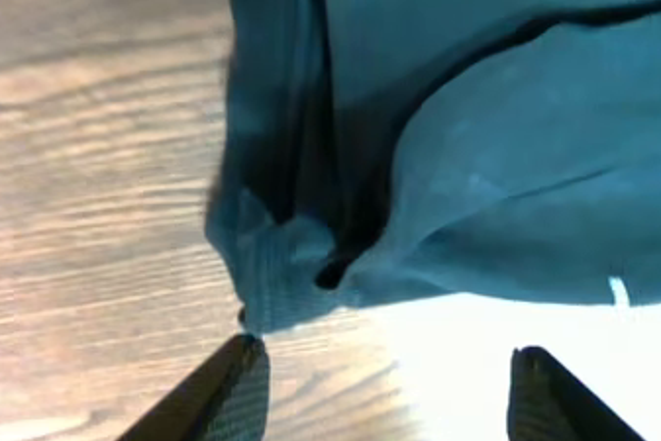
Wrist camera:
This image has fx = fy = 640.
Report the fabric @ (622, 69)'s offset above or below the gripper's aim line in the tool frame. -> up: 1.0 cm
Where does the fabric @ (622, 69) sit, left or right, with respect to the gripper? -> right
